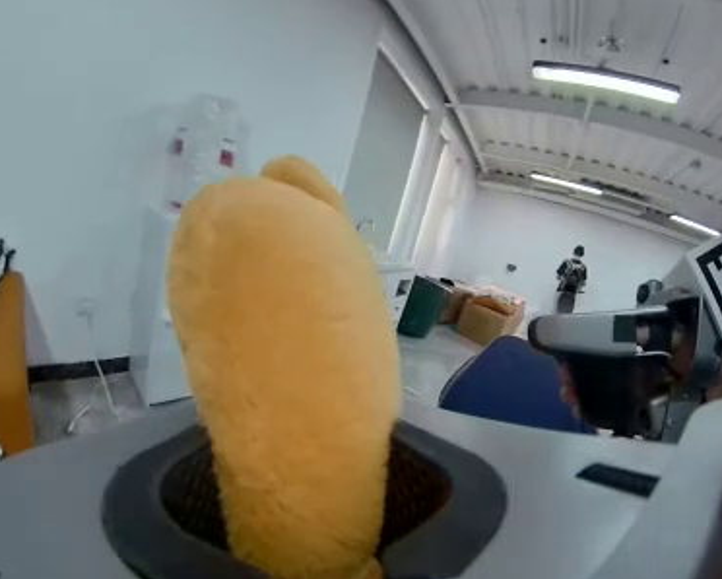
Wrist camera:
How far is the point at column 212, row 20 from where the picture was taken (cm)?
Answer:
79.6 cm, roughly.
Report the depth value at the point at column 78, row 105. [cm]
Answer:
The camera is 55.4 cm from the point at column 78, row 105.
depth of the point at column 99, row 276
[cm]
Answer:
85.1 cm, roughly.
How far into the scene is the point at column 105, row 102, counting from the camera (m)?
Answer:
Looks like 0.625 m.
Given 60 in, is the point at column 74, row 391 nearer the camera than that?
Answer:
yes
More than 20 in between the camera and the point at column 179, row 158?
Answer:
yes
